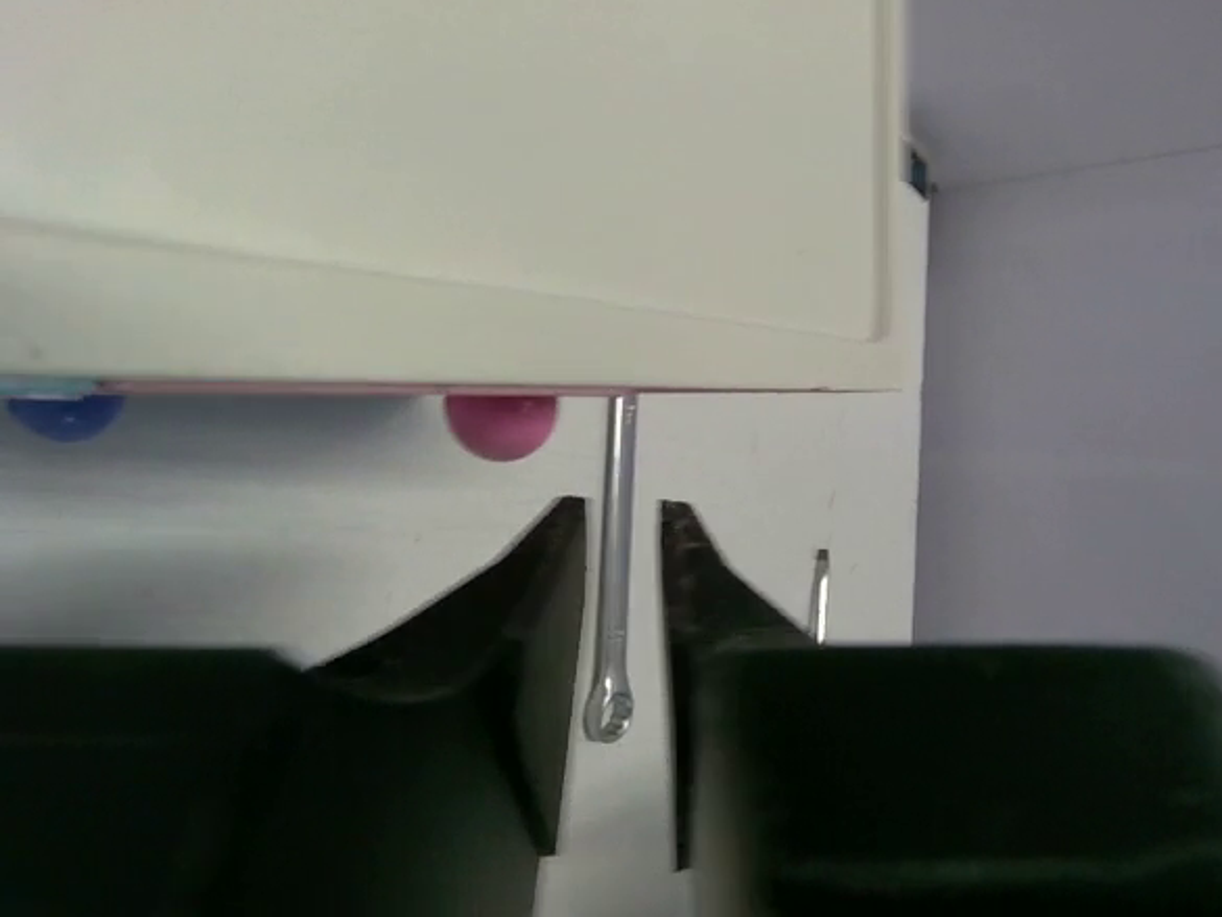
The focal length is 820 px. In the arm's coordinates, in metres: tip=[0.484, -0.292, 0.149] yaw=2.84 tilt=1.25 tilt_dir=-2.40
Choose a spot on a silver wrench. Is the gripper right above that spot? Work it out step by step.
Silver wrench: at (611, 702)
Going straight down, the gripper lands at: (242, 504)
Gap right in the picture ≈ 0.162 m
Gap up in the picture ≈ -0.087 m
Picture right, in the arm's axes = (cos(yaw), sin(yaw)) = (cos(2.84), sin(2.84)) = (-0.955, 0.297)
Picture up, in the arm's axes = (-sin(yaw), cos(yaw)) = (-0.297, -0.955)
Move = gap right * picture right + gap up * picture up = 0.162 * (-0.955, 0.297) + (-0.087) * (-0.297, -0.955) = (-0.129, 0.131) m
Goal = tip + move = (0.484, -0.292) + (-0.129, 0.131) = (0.355, -0.161) m
Distance to move = sqrt((-0.129)^2 + 0.131^2) = 0.184 m
Lined up (within 0.02 m)? 0.184 >= 0.02, so no
